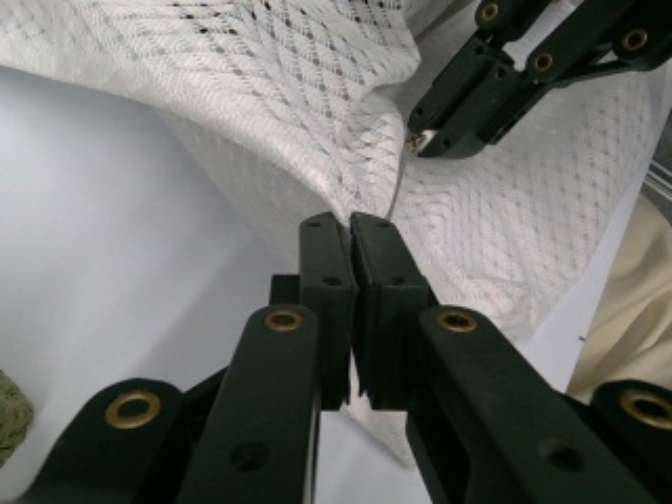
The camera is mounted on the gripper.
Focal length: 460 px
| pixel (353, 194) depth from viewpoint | 12.9 centimeters |
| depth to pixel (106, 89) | 14.8 centimeters |
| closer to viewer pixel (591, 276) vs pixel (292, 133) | pixel (292, 133) |
